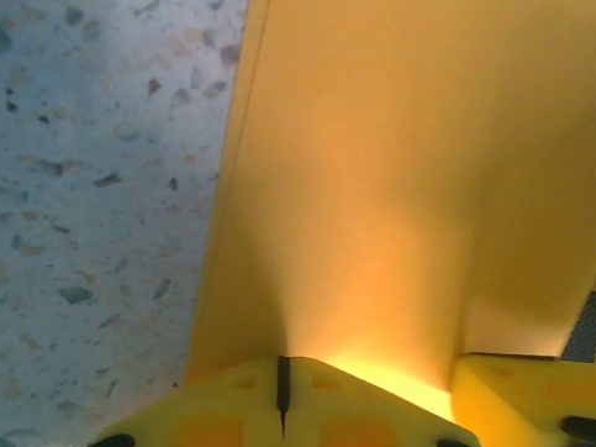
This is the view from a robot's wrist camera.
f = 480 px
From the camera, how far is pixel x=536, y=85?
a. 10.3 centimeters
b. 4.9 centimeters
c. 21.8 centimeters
a
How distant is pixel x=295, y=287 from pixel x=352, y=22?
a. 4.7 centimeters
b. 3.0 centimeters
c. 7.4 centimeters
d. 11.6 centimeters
a
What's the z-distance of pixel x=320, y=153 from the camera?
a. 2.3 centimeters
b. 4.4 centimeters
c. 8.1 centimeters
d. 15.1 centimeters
c
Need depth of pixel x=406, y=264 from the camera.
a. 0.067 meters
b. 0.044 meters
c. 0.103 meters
c
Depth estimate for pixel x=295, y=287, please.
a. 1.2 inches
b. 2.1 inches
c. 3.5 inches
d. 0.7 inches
c
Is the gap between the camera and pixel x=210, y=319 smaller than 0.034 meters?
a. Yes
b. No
b
